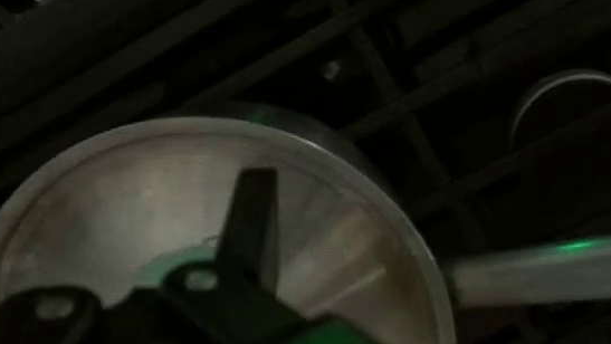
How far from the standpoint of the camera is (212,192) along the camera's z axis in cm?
31.5

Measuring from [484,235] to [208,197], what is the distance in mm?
165

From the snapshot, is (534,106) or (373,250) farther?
(534,106)

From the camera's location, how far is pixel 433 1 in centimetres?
40.4

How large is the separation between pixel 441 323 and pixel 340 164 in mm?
73

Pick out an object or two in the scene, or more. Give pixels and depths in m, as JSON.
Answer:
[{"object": "lid", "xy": [107, 207], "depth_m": 0.327}]

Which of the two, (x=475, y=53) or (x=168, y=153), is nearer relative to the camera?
(x=168, y=153)

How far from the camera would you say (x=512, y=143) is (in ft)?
1.418

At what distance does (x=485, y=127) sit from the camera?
436mm

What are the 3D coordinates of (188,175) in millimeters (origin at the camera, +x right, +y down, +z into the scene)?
(-44, 1, 316)

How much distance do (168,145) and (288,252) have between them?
0.201ft

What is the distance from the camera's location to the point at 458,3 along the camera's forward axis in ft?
1.326

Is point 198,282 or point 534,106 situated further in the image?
point 534,106

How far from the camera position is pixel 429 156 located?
1.330 feet

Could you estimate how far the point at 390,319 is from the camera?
32.2cm

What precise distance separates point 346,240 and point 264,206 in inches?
6.94

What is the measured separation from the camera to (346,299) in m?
0.320

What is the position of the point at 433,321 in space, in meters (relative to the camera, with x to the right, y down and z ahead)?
(0.050, 0.057, 0.320)
